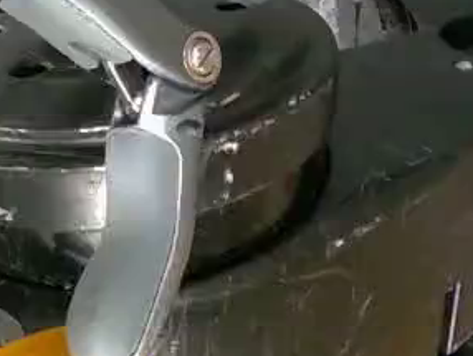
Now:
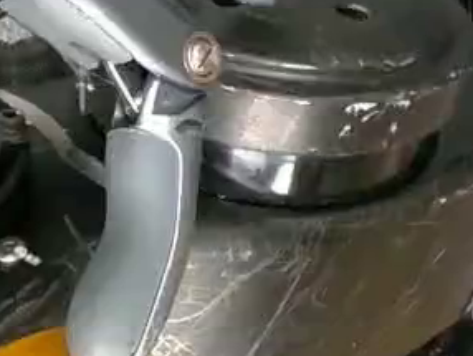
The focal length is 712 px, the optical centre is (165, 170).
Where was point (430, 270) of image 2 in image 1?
[362, 322]
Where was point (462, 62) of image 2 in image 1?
[308, 85]
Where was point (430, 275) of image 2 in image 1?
[365, 327]
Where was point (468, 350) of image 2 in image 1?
out of view
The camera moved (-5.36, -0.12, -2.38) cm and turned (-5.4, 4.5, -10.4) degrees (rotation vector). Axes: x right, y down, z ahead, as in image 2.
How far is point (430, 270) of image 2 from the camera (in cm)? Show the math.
In image 1: (362, 322)
Lens distortion: small
Corrected for the turn = (362, 322) rotated by (5.4, -4.5, 10.4) degrees = (277, 278)
Disparity in x = 277 - 430 = -153 px
Pixels from centre = 277 - 165 = 112 px
Depth = (focal length * move right - pixels from centre * move ahead) / disparity = (712 * (-5.36) - 112 * (-2.38)) / (-153) = (-3816.32 - (-266.56)) / (-153) = -3549.76 / (-153) = 23.2 cm
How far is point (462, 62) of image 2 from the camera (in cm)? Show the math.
In image 1: (308, 85)
Lens distortion: small
Corrected for the turn = (308, 85) rotated by (5.4, -4.5, 10.4) degrees = (271, 40)
Disparity in x = 271 - 462 = -191 px
Pixels from centre = 271 - 165 = 106 px
Depth = (focal length * move right - pixels from centre * move ahead) / disparity = (712 * (-5.36) - 106 * (-2.38)) / (-191) = (-3816.32 - (-252.28)) / (-191) = -3564.04 / (-191) = 18.7 cm
